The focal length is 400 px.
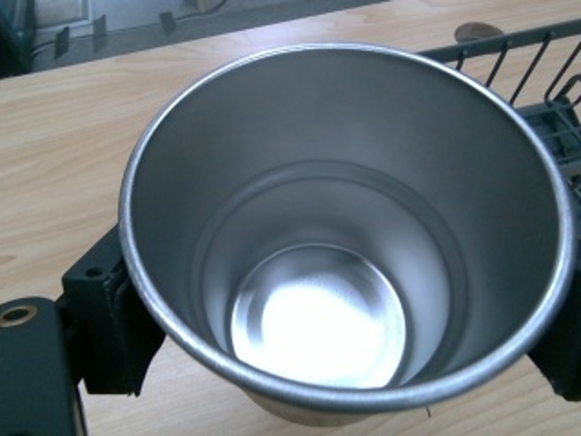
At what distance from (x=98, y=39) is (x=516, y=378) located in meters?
1.624

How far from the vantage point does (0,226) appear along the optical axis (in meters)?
0.280

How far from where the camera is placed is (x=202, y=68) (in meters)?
0.362

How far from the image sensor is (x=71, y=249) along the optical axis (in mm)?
269

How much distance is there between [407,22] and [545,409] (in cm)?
34.8

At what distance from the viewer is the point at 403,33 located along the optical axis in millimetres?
382

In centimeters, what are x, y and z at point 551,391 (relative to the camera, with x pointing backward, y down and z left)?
(-21.9, 9.7, -14.5)

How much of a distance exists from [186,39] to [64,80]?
117.4cm

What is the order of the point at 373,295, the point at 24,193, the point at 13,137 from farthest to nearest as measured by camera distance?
the point at 13,137, the point at 24,193, the point at 373,295

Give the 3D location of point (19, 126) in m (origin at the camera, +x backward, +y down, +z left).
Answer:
(-0.330, -0.078, 0.230)

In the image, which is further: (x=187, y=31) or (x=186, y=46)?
(x=187, y=31)

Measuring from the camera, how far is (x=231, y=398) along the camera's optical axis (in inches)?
8.64

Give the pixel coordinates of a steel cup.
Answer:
(347,237)

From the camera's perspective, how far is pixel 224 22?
1443 mm

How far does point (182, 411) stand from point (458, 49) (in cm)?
25.5

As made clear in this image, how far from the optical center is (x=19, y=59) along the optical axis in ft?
4.012

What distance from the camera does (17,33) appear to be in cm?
125.1

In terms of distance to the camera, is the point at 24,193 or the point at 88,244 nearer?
the point at 88,244
